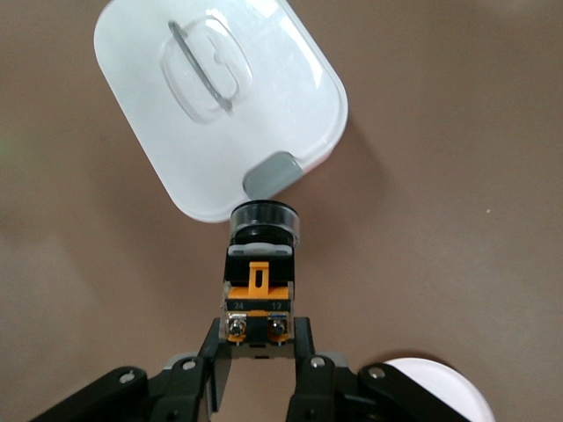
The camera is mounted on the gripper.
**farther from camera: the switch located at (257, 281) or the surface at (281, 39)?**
The surface at (281, 39).

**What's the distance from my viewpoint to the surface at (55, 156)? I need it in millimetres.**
Roughly 646mm.

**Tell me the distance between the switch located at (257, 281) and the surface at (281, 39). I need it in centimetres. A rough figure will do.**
Roughly 32cm.

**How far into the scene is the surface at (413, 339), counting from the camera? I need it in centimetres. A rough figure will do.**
Roughly 48cm.

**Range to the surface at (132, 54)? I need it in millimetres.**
Roughly 427mm.

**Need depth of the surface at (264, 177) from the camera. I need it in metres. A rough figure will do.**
Roughly 0.37m.

